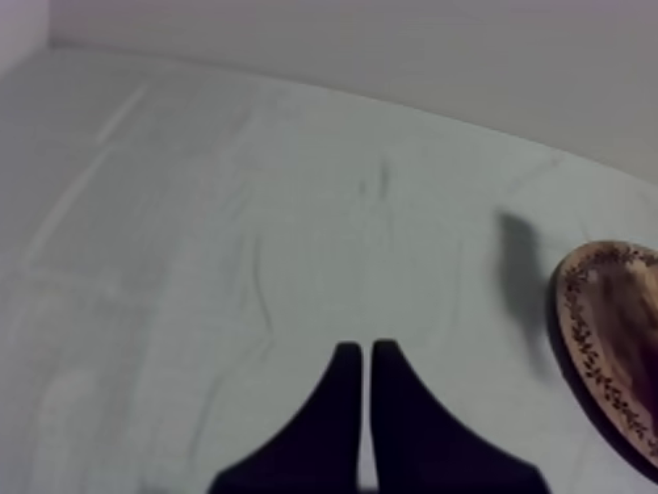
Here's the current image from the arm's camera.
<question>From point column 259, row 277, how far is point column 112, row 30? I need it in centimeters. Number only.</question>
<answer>46.2</answer>
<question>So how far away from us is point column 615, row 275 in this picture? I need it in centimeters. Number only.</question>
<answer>45.0</answer>
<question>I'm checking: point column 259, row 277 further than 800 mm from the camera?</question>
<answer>no</answer>
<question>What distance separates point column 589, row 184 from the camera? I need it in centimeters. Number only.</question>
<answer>60.9</answer>
